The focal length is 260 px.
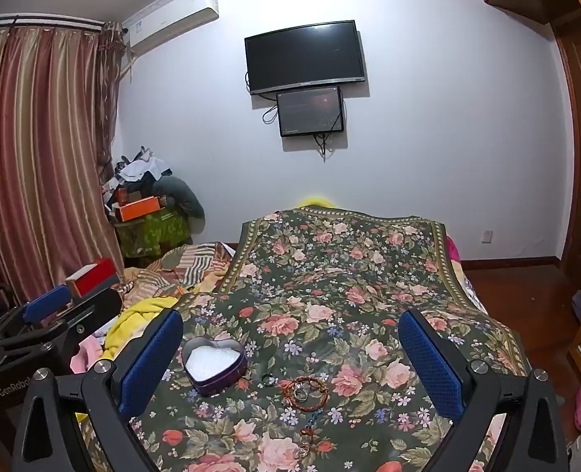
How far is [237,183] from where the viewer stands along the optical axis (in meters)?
1.743

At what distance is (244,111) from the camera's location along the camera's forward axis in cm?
155.4

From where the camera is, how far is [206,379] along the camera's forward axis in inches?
11.59

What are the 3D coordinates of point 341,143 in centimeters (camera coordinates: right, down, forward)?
(31.1, -56.5, 148.3)

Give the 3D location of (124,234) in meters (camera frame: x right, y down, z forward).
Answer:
(-1.195, -0.018, 1.574)

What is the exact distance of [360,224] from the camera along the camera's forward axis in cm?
89.6

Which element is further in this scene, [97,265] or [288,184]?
[288,184]

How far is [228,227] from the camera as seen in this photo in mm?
1881

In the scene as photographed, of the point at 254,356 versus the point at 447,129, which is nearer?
the point at 254,356

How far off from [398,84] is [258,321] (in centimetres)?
152.1

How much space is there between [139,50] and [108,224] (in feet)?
4.987

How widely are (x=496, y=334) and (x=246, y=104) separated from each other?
68.03 inches

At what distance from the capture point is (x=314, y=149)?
1.540m

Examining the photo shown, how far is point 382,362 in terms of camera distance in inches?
12.68

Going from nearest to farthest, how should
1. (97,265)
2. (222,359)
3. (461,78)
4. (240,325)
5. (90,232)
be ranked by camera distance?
(222,359) < (240,325) < (97,265) < (461,78) < (90,232)

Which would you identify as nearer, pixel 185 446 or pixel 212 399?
pixel 185 446

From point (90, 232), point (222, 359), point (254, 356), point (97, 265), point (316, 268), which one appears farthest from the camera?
point (90, 232)

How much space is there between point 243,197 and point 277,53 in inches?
39.92

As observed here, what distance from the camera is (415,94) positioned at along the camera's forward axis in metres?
1.249

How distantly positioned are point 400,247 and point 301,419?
0.667 m

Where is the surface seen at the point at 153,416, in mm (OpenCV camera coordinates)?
(-186, 244, 247)

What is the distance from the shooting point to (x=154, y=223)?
1.539 m

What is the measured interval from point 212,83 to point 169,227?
1.071m
